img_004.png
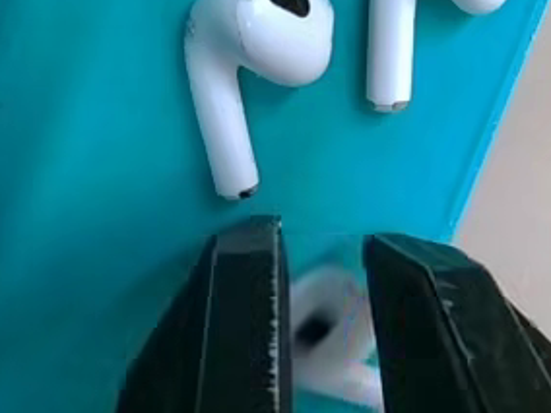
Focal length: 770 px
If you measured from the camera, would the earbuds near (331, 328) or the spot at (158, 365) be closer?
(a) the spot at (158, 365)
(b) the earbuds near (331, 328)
a
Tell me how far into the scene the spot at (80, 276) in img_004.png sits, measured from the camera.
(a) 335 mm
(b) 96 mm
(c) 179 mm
b
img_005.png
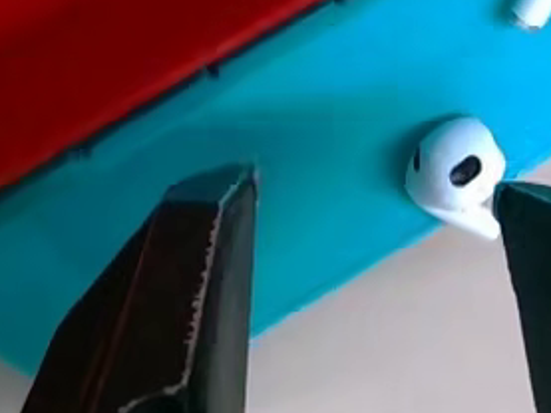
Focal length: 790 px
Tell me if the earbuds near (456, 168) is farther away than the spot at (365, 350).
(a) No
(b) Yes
a
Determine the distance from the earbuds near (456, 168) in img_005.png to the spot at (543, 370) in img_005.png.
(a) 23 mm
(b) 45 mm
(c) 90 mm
b
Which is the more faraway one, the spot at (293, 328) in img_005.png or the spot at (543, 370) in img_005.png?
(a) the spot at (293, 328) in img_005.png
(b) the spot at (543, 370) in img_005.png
a
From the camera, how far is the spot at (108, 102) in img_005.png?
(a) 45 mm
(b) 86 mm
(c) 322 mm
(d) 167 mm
b
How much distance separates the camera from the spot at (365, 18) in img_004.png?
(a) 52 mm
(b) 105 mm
b
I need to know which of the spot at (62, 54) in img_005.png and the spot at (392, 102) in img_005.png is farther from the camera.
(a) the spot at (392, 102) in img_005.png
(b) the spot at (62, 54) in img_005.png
a
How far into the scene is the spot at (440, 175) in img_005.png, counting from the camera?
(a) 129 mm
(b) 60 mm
a
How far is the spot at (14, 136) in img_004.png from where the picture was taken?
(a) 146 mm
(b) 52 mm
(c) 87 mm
c
